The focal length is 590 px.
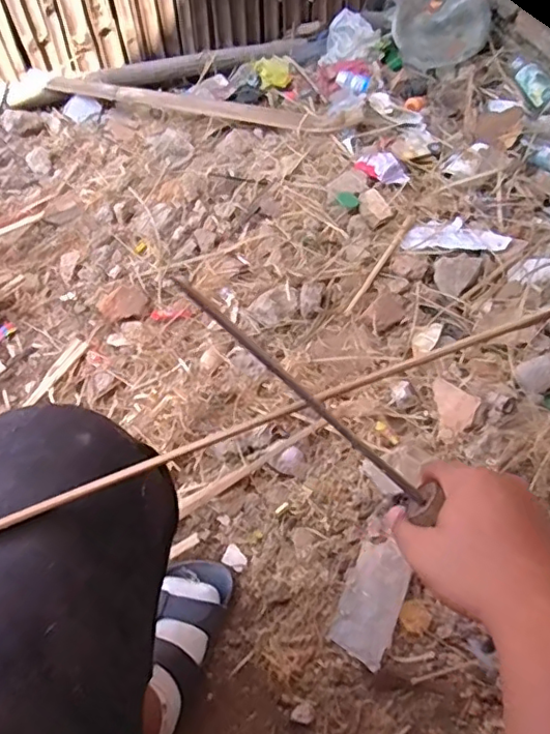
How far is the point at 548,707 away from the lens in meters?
0.27

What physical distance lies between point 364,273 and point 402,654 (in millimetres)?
594

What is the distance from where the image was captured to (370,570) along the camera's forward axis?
29.68 inches

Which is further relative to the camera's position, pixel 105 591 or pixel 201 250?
pixel 201 250

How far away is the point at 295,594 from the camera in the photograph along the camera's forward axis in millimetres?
753

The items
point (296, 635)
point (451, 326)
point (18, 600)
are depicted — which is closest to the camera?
point (18, 600)

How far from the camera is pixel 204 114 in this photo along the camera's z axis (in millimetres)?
1291

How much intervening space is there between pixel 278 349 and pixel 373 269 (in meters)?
0.23

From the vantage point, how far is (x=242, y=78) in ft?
4.47

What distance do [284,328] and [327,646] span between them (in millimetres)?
472

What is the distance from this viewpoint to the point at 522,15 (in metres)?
1.32

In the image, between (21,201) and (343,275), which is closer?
(343,275)

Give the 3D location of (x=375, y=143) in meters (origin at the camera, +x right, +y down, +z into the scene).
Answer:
(0.209, -0.466, 1.207)

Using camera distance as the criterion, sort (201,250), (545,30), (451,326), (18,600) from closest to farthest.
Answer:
(18,600) → (451,326) → (201,250) → (545,30)

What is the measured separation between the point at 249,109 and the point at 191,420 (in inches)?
30.76

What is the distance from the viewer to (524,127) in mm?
1193

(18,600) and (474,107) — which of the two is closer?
(18,600)

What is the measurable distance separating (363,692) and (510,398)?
1.434 ft

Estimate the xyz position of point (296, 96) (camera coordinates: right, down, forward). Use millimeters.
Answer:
(49, -606, 1301)

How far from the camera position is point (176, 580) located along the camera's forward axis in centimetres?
74.6

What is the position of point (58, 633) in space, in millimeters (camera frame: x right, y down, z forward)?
(-134, 164, 366)

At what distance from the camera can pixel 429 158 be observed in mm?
1169

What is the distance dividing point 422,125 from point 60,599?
3.858ft
